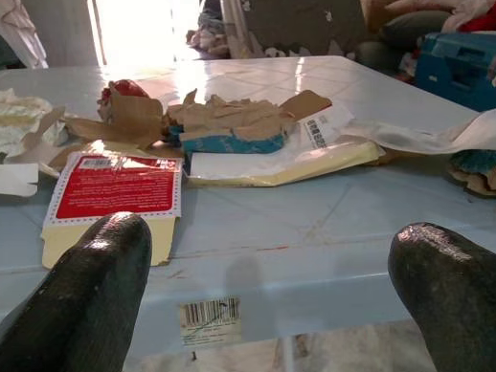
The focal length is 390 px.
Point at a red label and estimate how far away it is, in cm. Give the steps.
Location: (103, 186)
Opposite edges: (65, 187), (172, 187)
Apparent size = 172 − 65 = 107 px
Real size ≈ 7.4 cm
Depth = focal length × real size ÷ apparent size = 390 × 7.4 ÷ 107 = 27.0 cm
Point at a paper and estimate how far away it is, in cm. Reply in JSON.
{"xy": [6, 179], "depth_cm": 26.0}
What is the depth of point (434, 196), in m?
0.295
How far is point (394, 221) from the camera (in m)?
0.265
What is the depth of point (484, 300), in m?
0.069
